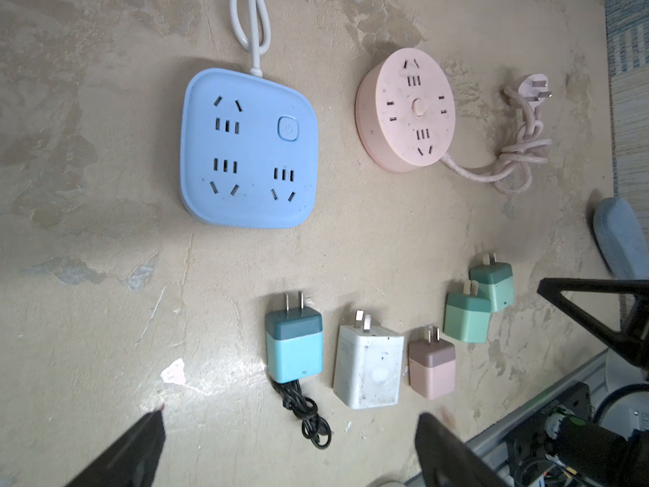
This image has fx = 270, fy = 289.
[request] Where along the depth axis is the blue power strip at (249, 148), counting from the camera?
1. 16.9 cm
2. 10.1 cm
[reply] 1
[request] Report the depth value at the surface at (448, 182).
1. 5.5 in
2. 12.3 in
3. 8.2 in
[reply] 2
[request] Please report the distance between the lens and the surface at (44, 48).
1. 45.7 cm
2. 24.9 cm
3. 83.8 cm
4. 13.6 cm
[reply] 4
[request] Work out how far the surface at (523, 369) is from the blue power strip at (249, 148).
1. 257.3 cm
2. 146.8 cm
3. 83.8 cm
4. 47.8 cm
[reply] 4
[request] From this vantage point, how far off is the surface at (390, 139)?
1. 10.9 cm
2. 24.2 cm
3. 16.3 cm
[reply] 2
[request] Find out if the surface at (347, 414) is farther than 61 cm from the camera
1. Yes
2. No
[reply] 2
